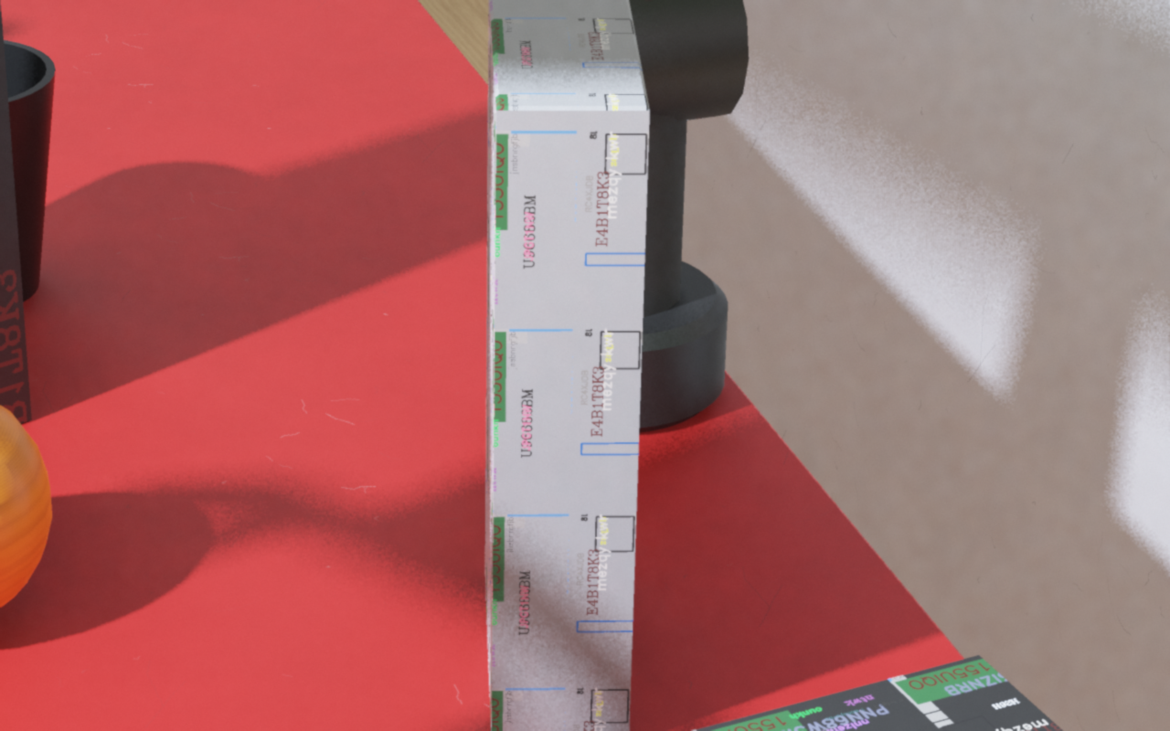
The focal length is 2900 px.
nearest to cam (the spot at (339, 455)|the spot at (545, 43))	the spot at (545, 43)
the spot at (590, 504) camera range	0.734 m
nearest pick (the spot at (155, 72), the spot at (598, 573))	the spot at (598, 573)
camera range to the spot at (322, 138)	1.137 m
